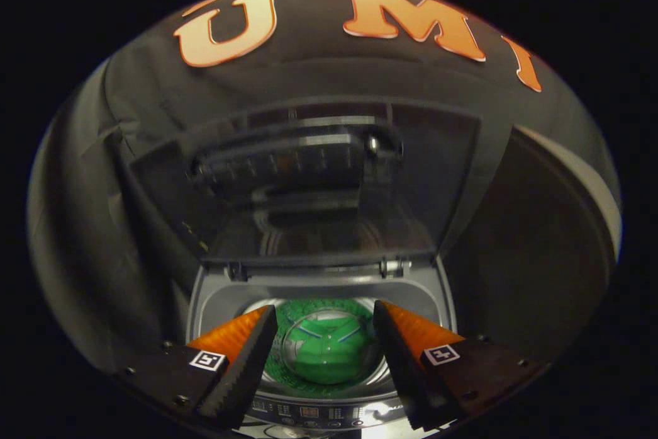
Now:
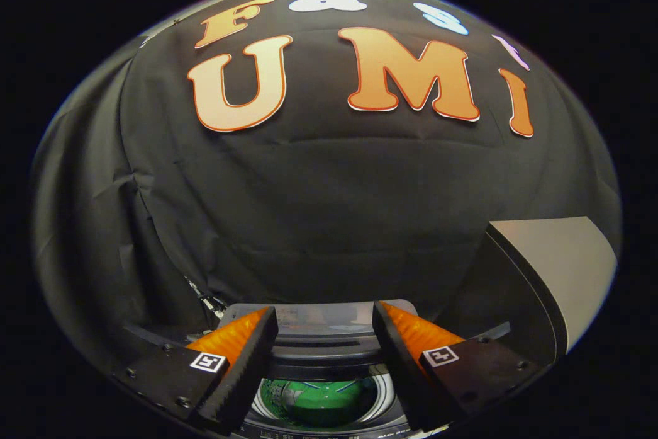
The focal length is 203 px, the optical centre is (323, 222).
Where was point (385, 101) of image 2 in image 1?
[384, 30]
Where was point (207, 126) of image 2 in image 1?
[192, 65]
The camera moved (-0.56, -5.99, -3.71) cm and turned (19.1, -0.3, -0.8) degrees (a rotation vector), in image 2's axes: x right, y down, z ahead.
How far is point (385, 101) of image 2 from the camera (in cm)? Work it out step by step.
Same point in image 1: (384, 30)
Lens distortion: too large to triangulate
Depth ~ 37.3 cm
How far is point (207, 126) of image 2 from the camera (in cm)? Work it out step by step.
Same point in image 1: (192, 65)
Lens distortion: too large to triangulate
Depth ~ 44.3 cm
